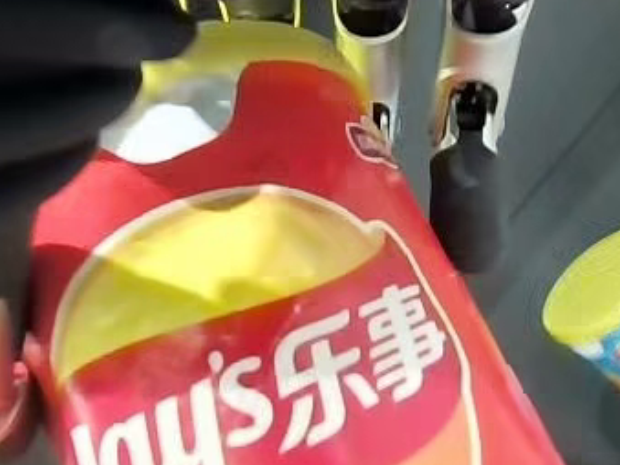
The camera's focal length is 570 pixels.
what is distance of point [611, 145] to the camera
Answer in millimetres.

476 millimetres

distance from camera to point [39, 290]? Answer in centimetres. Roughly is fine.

9 centimetres

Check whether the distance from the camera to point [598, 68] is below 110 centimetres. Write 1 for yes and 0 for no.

1

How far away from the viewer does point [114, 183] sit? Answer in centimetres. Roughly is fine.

9 centimetres

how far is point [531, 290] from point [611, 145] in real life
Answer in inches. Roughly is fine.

5 inches

